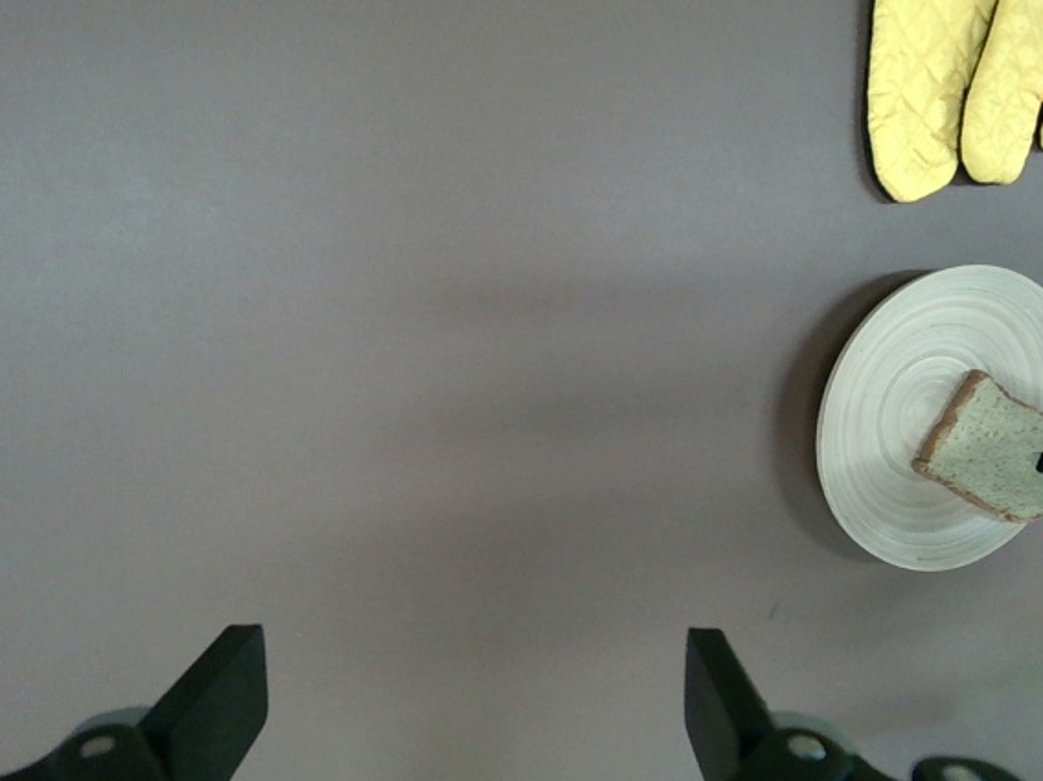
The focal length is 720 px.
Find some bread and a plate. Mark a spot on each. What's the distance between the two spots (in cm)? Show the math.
Bread: pixel (994, 447), depth: about 71.9 cm
Plate: pixel (872, 434), depth: about 69.8 cm
Gap in the image plane: about 13.6 cm
Depth gap = 71.9 - 69.8 = 2.1 cm
Straight-line distance = sqrt(gap in the image plane^2 + depth gap^2) = sqrt(13.6^2 + 2.1^2) = 13.8 cm
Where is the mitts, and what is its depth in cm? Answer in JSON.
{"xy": [975, 63], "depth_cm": 63.9}
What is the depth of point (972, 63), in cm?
63.9
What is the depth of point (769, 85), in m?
0.618
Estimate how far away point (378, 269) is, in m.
0.571
